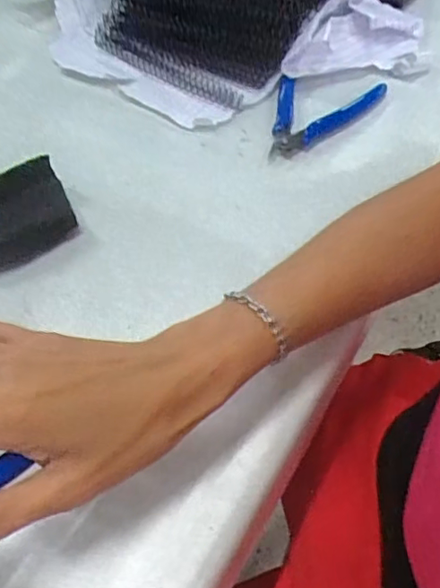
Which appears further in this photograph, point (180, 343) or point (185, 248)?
point (185, 248)

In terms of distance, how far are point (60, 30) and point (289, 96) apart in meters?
0.224

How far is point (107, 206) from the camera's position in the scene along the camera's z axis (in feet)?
1.416

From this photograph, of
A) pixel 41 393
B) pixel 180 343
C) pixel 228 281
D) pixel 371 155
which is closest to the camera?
pixel 41 393

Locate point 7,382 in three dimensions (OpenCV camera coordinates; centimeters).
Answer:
(-9.1, 3.8, 23.9)

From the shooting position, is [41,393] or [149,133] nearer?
[41,393]

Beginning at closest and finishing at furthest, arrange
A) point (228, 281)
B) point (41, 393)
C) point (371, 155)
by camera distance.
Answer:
point (41, 393) → point (228, 281) → point (371, 155)

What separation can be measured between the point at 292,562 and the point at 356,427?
13.4 cm

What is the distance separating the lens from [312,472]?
509 mm

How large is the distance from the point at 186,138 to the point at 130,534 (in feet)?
1.004

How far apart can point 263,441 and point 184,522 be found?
6.6cm

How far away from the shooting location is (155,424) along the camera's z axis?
0.257 metres

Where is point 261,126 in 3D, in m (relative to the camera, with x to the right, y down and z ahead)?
(0.034, -0.136, 0.467)

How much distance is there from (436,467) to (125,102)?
39.3 cm

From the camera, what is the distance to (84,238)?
0.414m

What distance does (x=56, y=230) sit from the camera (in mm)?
411

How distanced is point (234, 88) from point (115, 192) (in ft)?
0.459

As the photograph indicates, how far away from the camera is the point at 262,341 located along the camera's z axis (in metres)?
0.284

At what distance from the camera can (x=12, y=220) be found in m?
0.398

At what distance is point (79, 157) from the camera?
0.455 metres

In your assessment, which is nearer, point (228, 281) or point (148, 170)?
point (228, 281)

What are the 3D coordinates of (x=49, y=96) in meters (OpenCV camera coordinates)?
(-0.147, -0.170, 0.501)

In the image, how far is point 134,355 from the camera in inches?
10.76
